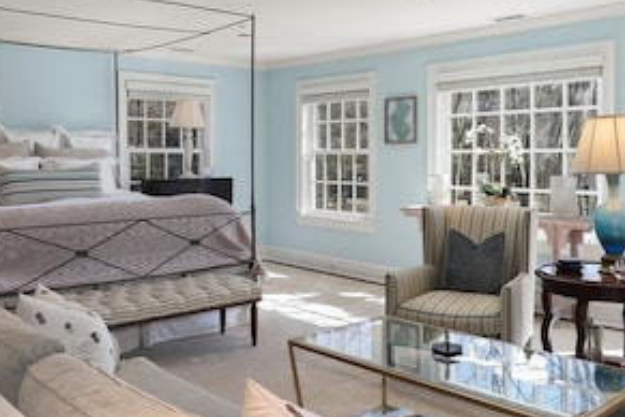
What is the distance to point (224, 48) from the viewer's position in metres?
6.70

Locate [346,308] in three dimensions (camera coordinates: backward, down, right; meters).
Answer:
(-5.49, 0.79, 0.27)

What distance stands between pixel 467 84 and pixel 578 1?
1.34 meters

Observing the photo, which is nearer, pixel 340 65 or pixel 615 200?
pixel 615 200

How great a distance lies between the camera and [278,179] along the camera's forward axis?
780 centimetres

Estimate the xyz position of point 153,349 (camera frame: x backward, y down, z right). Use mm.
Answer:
(-4384, 896, -1032)

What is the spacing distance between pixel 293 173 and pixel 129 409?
649cm

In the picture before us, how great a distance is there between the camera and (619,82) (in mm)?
4869

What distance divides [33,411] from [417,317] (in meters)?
2.63

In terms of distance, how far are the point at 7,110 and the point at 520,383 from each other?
4989mm

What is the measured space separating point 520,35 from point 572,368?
138 inches

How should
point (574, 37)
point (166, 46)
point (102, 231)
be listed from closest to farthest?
point (102, 231) → point (574, 37) → point (166, 46)

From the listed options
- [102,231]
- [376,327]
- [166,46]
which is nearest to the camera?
[376,327]

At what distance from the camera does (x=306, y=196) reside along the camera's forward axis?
7.56 meters

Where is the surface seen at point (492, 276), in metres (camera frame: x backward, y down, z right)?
(-3.86, 0.37, 1.02)

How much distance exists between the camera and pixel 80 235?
12.9 feet

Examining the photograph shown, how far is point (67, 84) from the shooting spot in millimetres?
6127

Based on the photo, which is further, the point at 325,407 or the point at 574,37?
the point at 574,37

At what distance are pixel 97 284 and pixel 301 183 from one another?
3779mm

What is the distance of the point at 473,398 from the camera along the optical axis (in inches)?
93.2

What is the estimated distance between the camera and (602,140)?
11.4 feet

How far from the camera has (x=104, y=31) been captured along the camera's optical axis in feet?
18.7

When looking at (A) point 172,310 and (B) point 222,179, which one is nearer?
(A) point 172,310
